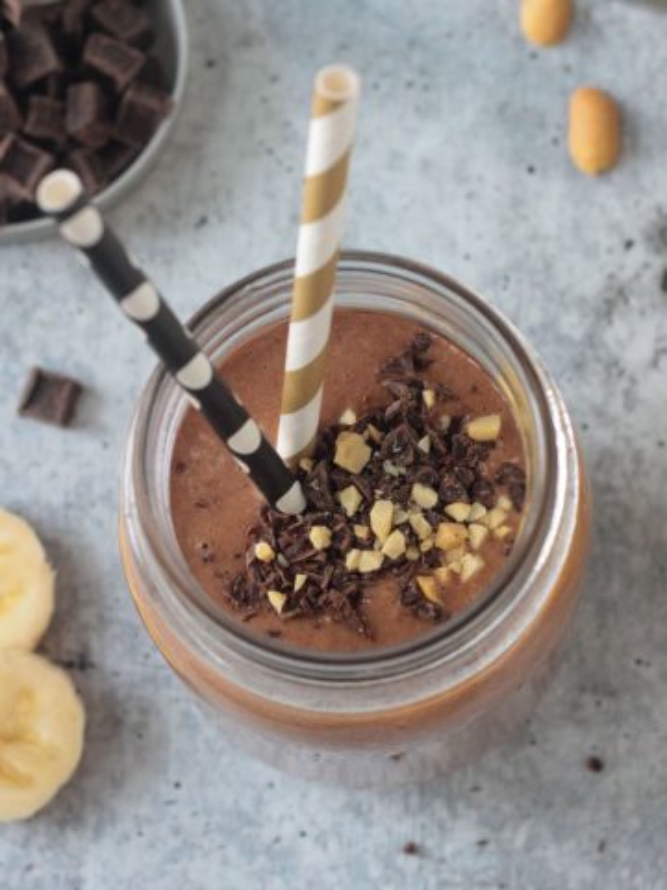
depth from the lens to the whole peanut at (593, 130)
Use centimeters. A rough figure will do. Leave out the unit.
51

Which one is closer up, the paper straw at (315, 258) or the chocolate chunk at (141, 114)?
paper straw

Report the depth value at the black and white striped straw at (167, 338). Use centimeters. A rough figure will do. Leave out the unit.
36

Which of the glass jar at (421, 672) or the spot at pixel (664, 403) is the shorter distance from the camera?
glass jar at (421, 672)

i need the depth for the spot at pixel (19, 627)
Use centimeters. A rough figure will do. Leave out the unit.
49

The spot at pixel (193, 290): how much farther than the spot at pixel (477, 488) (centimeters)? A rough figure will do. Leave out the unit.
10

